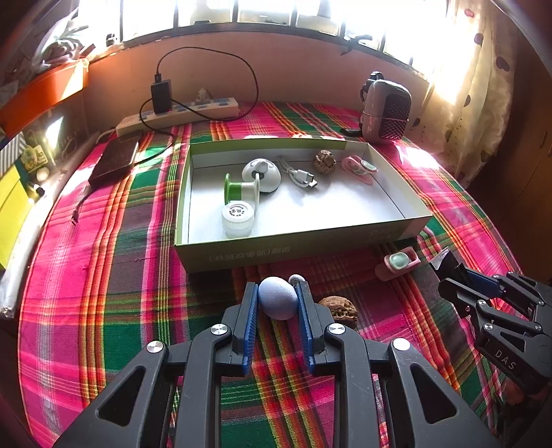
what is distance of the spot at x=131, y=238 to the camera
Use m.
0.166 m
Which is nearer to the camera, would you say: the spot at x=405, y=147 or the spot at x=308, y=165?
the spot at x=308, y=165
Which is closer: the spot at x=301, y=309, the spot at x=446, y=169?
the spot at x=301, y=309
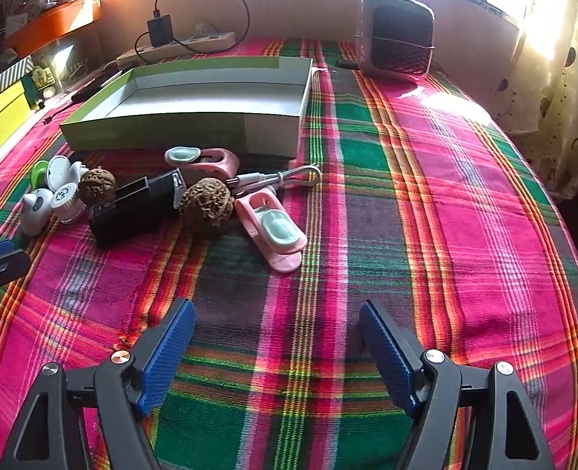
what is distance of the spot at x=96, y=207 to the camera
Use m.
0.134 m
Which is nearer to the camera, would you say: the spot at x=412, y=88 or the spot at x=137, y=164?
the spot at x=137, y=164
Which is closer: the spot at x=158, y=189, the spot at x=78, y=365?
the spot at x=78, y=365
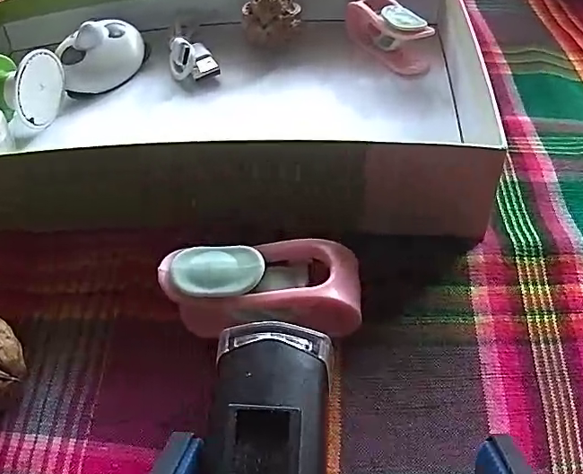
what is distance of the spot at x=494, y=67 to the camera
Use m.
0.230 m
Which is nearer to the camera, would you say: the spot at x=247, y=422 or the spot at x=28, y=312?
the spot at x=247, y=422
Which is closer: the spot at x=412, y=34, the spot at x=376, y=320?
the spot at x=376, y=320
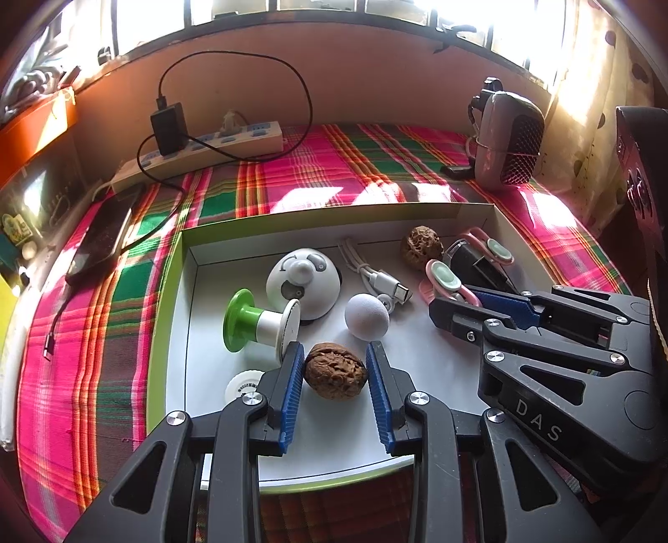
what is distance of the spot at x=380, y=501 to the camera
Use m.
0.087 m
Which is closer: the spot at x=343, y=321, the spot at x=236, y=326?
the spot at x=236, y=326
